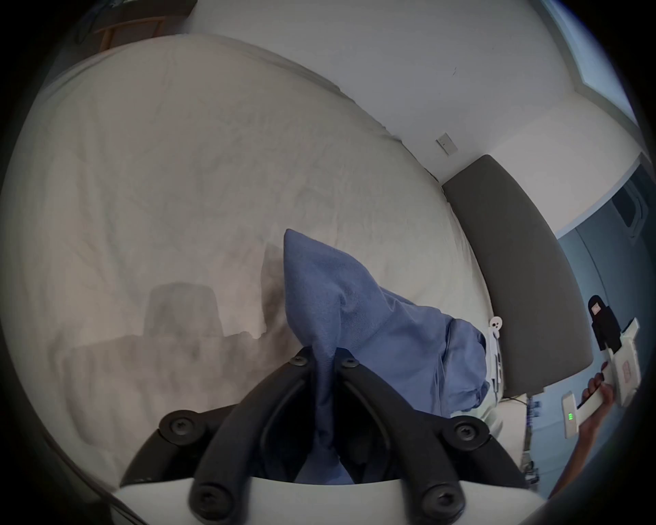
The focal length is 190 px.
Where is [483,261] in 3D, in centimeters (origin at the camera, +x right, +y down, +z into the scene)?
(86.1, -1.0, 86.1)

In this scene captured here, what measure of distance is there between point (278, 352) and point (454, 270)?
557 millimetres

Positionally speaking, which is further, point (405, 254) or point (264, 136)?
point (405, 254)

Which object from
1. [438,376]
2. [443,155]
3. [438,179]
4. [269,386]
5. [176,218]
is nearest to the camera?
[269,386]

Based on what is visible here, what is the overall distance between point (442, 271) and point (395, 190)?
0.772 ft

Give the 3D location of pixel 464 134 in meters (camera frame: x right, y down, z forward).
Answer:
(0.960, -0.914, 0.947)

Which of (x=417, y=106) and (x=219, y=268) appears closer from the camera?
(x=219, y=268)

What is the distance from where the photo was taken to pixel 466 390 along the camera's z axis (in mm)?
214

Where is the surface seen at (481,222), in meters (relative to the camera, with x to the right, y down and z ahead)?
(0.932, -0.250, 0.930)

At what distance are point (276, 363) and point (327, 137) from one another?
16.27 inches

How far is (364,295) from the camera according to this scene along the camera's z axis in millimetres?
133

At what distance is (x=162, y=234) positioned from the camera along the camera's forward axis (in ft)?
0.36

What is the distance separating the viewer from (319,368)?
9.1cm

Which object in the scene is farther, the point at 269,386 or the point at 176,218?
the point at 176,218

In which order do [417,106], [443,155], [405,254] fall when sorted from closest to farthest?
[405,254] < [417,106] < [443,155]

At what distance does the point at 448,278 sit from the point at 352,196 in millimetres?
331

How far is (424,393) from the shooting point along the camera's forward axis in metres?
0.18

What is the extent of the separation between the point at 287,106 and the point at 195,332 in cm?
45.0

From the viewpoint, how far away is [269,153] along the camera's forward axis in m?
0.22

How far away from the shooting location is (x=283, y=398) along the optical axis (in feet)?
0.20

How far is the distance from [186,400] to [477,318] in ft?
2.34

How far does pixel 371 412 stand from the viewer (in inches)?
2.16

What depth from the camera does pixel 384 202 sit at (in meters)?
0.37
